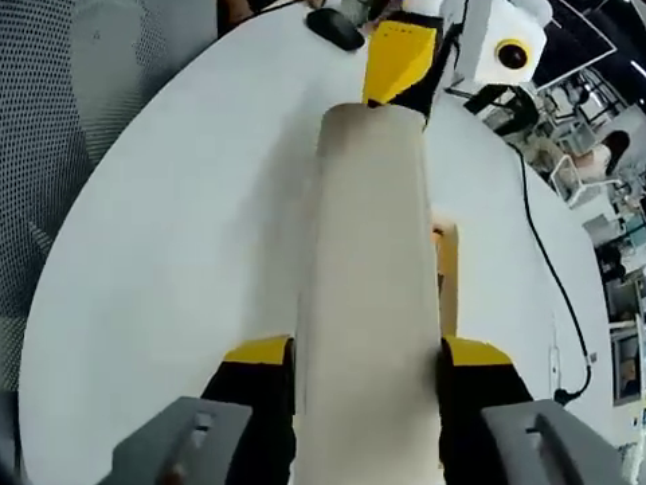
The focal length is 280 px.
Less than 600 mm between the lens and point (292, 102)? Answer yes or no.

Yes

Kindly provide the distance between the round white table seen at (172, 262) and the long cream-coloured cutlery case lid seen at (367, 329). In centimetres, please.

13.1 cm

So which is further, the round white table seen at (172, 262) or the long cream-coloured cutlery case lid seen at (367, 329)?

The round white table

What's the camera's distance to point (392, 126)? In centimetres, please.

13.3 cm

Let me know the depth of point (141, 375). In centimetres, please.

12.9 cm

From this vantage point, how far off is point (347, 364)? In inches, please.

3.6 in

